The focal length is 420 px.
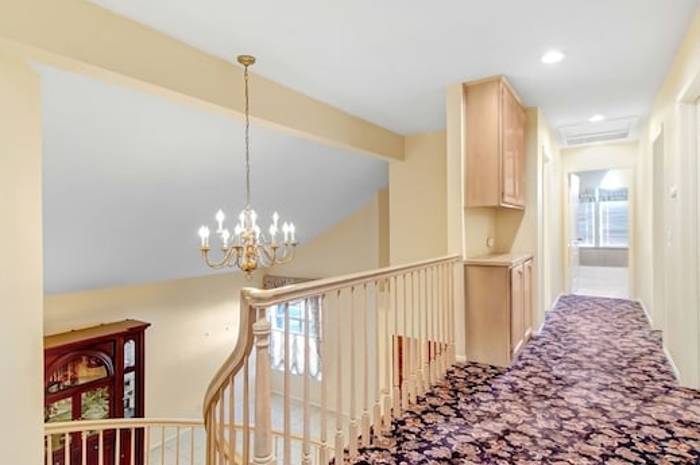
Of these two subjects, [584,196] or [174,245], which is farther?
[584,196]

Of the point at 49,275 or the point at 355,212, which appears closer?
the point at 49,275

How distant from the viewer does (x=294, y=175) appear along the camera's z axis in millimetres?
5099

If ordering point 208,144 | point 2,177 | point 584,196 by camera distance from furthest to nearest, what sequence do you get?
point 584,196, point 208,144, point 2,177

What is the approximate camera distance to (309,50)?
2936 millimetres

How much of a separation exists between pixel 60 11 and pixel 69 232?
2473mm

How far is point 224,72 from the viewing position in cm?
303

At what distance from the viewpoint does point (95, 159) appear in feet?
10.6

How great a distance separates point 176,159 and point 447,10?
2.54m

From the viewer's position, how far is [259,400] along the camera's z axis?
1611mm

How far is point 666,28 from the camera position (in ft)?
9.50

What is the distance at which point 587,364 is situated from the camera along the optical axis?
3651mm

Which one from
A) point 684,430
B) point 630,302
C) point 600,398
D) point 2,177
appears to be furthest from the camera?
point 630,302

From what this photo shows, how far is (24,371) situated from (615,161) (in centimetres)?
787

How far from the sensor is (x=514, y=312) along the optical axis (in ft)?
11.9

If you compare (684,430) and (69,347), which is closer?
(684,430)

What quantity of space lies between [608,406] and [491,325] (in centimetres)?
99

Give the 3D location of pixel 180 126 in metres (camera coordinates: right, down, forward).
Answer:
(-1.40, -0.87, 3.42)

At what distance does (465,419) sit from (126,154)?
3.22 meters

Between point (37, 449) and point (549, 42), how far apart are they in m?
4.17

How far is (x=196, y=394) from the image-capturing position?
658 centimetres

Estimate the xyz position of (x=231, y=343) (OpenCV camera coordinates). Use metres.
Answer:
(-2.12, 1.97, 7.24)

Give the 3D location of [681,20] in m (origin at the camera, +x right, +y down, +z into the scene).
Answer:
(2.06, -1.31, 2.79)
